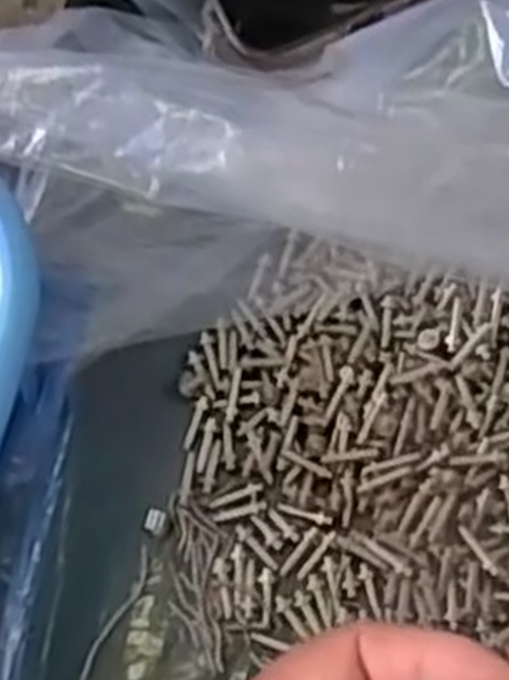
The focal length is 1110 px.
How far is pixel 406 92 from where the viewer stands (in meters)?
0.31

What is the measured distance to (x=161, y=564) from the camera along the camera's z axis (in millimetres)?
294

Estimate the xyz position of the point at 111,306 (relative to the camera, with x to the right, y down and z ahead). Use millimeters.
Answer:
(-38, -9, 294)

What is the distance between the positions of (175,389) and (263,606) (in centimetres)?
6.3

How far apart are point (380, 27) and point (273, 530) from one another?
14.6cm

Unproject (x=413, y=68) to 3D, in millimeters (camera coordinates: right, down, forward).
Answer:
(45, -77, 309)

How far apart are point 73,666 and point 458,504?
4.16 inches

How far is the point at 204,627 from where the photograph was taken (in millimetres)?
287

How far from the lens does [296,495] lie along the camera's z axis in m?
0.29

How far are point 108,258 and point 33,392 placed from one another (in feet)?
0.13

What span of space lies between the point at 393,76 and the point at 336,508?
121mm

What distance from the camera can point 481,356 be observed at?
0.991ft

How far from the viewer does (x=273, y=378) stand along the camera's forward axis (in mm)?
306

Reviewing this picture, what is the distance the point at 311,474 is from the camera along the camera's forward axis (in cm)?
29.6

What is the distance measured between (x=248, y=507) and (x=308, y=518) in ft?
0.05

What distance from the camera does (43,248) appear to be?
0.30 metres

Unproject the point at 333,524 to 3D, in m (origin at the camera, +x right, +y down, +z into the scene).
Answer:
(0.021, 0.048, 0.292)

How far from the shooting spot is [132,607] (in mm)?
289
